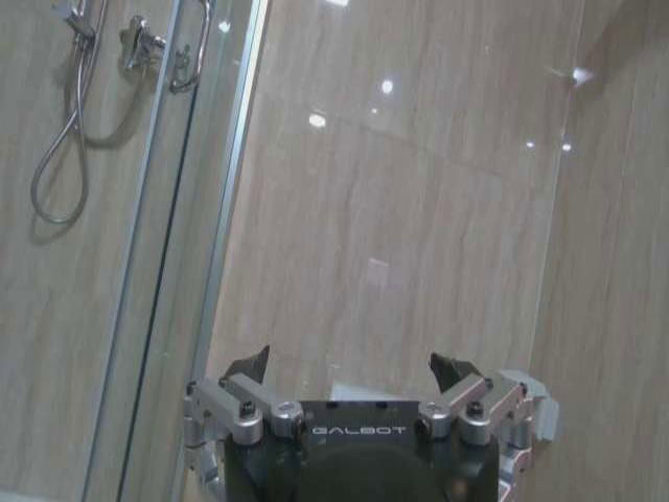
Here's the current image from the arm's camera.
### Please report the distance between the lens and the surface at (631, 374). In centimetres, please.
Approximately 79.8 cm.

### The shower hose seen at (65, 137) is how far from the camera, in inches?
Estimated at 39.7 in.

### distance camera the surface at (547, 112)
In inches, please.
Approximately 45.5 in.

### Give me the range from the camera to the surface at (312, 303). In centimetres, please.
The surface at (312, 303) sits about 103.5 cm away.

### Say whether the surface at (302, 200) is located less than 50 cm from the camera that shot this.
no

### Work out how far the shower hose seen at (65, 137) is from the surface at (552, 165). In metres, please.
Estimated: 1.547 m.

